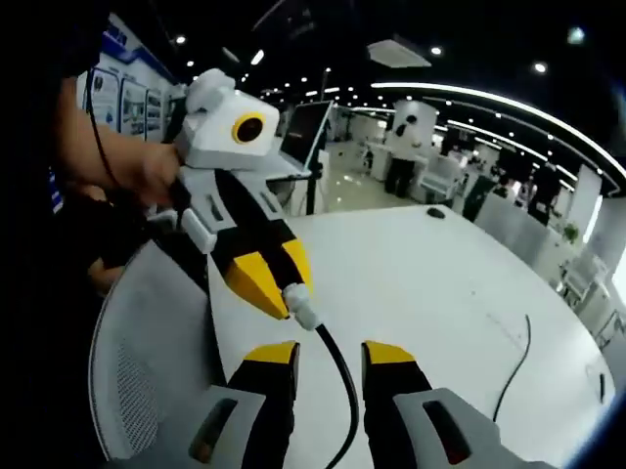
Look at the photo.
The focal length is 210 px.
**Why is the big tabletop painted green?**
The tabletop isn't green; it's white.

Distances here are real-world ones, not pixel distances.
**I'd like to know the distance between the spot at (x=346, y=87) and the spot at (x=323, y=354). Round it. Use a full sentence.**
The direct distance between the spot at (x=346, y=87) and the spot at (x=323, y=354) works out to 652 centimeters.

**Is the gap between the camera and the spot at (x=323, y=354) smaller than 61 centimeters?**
Yes.

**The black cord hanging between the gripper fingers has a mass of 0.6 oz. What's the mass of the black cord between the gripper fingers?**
The black cord has a mass of 0.6 oz.

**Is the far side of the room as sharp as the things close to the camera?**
No, the far side of the room looks softer and blurrier than the nearby grippers.

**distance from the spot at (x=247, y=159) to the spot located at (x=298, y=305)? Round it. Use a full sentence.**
The spot located at (x=298, y=305) lies at a distance from the spot at (x=247, y=159) of about 13 centimeters.

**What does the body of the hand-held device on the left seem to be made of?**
It seems to be made mostly of hard white plastic.

